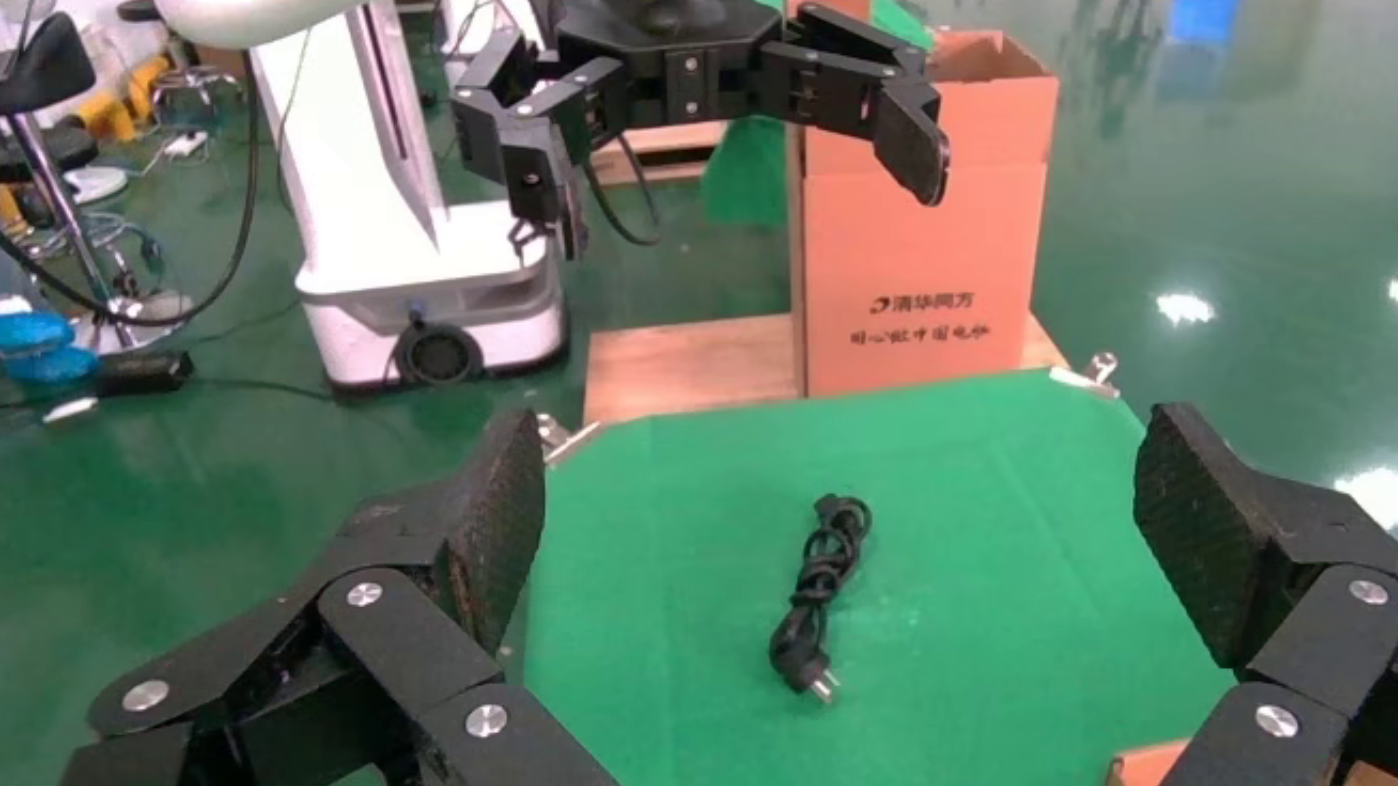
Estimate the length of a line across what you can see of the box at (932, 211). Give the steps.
True size: about 41.5 cm
Edges: (792, 217), (1042, 207)
Size in the image = sqrt((1042 - 792)^2 + (217 - 207)^2) = 250 px
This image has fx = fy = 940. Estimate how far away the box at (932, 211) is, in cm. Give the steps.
Distance from the camera = focal length * true size / size in the image = 940 * 41.5 / 250 = 156.0 cm
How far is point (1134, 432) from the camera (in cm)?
91.9
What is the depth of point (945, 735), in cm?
64.3
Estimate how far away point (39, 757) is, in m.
1.531
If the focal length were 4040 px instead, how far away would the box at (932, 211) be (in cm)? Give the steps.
Distance from the camera = focal length * true size / size in the image = 4040 * 41.5 / 250 = 670.6 cm
